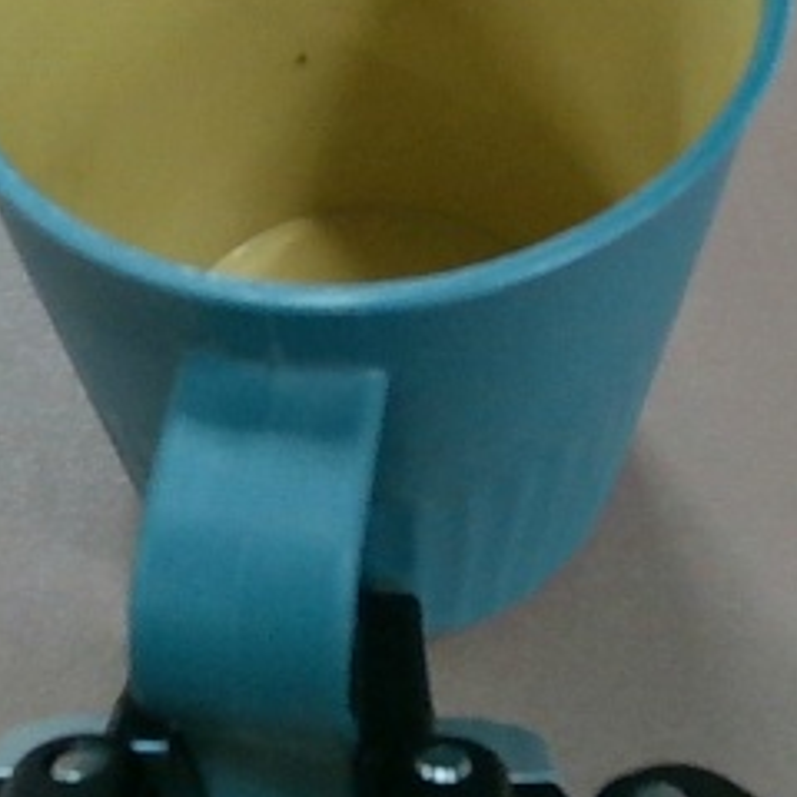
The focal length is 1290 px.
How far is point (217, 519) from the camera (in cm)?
10.3
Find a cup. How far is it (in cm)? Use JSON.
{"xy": [353, 18], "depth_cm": 17.9}
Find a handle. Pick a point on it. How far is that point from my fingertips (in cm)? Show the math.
Where the fingertips would meet: at (288, 719), depth ~ 16.4 cm
Handle: at (250, 542), depth ~ 10.3 cm
Ahead = object depth - fingertip depth = 10.3 - 16.4 = -6.1 cm
Right of the fingertips ~ 0.1 cm
Down from the fingertips ~ -3.8 cm
Distance = sqrt(ahead**2 + right**2 + down**2) = sqrt((-6.1)**2 + 0.1**2 + (-3.8)**2) = 7.2 cm
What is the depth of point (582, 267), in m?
0.105
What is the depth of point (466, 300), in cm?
10.1
